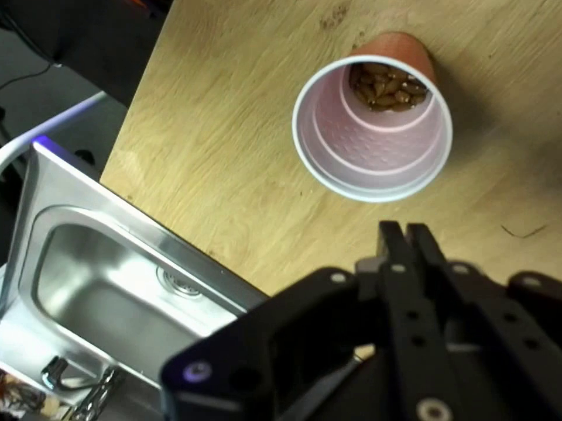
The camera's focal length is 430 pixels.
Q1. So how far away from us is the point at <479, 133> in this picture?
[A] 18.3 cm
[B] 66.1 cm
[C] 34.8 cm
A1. [C]

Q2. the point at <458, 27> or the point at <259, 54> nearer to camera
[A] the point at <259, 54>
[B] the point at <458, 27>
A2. [B]

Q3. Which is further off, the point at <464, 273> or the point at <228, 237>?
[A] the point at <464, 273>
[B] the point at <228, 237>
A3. [B]

